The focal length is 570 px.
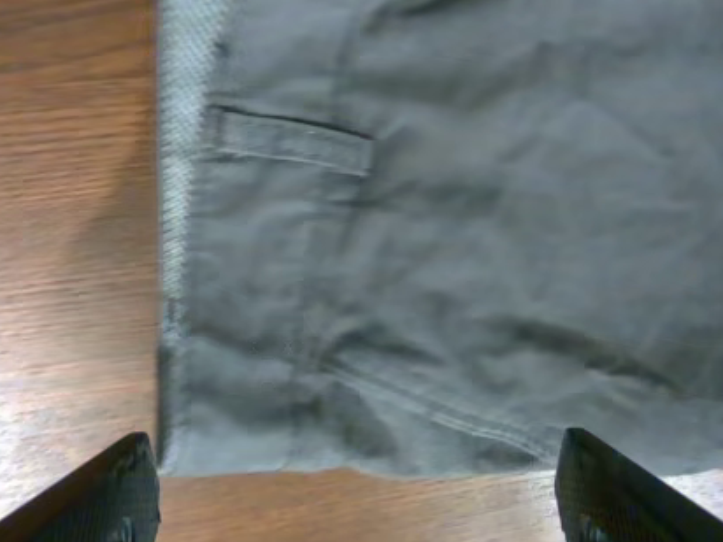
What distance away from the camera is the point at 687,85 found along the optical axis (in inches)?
6.84

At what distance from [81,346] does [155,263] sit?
38mm

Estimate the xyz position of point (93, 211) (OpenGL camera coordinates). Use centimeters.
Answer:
(-7.9, 1.8, -16.8)

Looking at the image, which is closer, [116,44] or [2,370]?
[116,44]

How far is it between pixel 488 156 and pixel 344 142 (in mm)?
44

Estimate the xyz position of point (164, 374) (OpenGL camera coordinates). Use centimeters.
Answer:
(-5.6, -2.9, -16.1)

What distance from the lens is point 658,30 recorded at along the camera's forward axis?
168 mm

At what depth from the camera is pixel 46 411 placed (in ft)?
0.625

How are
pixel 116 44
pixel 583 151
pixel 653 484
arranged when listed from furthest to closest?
pixel 583 151
pixel 116 44
pixel 653 484

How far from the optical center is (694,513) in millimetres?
66

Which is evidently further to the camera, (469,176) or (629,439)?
(629,439)

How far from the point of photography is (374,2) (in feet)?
0.501

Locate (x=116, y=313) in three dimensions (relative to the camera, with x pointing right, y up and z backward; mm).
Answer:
(-78, -13, -181)

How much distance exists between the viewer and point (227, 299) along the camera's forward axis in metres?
0.157

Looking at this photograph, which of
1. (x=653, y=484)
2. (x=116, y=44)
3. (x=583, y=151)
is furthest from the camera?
(x=583, y=151)

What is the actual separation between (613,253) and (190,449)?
0.140 metres

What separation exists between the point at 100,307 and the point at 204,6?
0.317 ft

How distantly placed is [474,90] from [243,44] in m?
0.066

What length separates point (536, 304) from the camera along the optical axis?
180mm

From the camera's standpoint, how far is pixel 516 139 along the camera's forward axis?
169 mm

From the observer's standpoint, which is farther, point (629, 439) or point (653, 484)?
point (629, 439)

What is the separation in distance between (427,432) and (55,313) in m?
0.124

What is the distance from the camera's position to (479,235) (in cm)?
17.3
